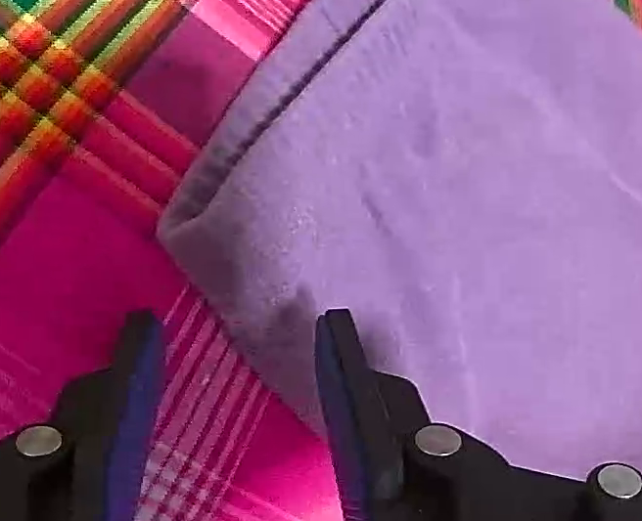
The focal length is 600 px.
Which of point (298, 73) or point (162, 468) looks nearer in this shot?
point (162, 468)

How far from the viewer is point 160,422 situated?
0.423 feet

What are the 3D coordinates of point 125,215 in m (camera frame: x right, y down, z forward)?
(-0.045, -0.010, 0.134)

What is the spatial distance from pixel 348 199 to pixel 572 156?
0.12 meters

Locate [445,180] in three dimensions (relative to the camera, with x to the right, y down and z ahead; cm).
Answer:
(4.0, -2.5, 19.1)

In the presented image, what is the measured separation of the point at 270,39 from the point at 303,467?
0.400 feet

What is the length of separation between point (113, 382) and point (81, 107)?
2.82 inches

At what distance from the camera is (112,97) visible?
137 millimetres

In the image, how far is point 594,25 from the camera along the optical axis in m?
0.25

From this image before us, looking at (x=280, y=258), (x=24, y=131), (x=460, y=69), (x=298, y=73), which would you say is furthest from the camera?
(x=460, y=69)

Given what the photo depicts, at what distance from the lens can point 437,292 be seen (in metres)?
0.18

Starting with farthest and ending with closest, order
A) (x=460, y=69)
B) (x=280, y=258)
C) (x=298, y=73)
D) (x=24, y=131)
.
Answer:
(x=460, y=69)
(x=298, y=73)
(x=280, y=258)
(x=24, y=131)

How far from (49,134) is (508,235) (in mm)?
151

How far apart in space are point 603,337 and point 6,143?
0.738 ft

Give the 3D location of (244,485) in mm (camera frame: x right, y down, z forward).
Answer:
(-17, 54, 137)

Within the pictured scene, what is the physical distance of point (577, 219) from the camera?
23.2cm

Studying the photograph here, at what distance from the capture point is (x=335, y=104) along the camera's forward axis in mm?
166

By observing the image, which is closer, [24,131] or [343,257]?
[24,131]

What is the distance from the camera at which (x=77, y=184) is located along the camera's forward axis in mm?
128

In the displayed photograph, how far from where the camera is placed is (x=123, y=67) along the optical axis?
5.52 inches

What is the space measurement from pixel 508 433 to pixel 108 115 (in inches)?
6.18

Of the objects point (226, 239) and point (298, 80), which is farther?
point (298, 80)

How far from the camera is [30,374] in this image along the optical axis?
11.3 cm
